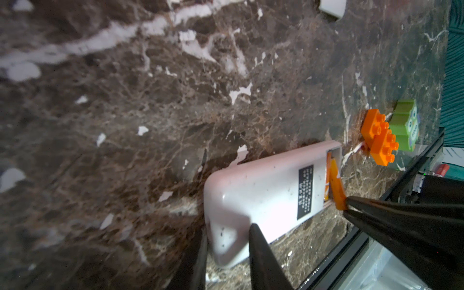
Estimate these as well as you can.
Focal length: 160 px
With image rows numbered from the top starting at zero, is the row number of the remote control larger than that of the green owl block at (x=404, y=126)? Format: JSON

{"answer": "yes"}

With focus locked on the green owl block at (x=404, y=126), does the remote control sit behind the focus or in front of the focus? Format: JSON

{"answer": "in front of the focus"}

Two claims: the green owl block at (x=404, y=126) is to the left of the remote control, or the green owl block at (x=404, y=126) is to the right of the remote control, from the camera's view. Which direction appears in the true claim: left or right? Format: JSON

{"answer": "right"}

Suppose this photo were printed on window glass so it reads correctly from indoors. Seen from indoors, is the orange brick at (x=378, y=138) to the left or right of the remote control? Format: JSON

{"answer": "right"}

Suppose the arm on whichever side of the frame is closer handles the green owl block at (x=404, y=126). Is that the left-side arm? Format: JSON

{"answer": "no"}

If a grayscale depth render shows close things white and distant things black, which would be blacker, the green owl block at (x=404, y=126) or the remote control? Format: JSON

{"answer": "the green owl block"}

